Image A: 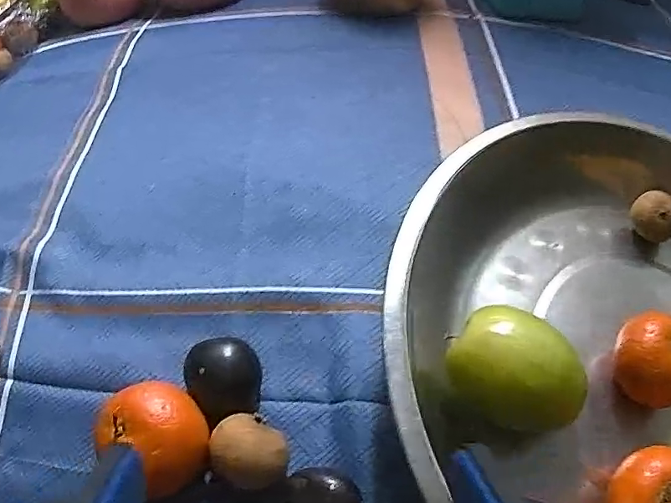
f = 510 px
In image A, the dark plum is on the left.
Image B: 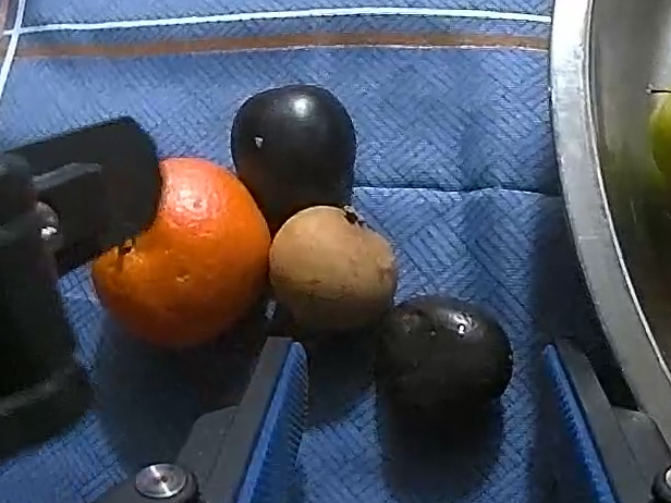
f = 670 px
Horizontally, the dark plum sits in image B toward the right.
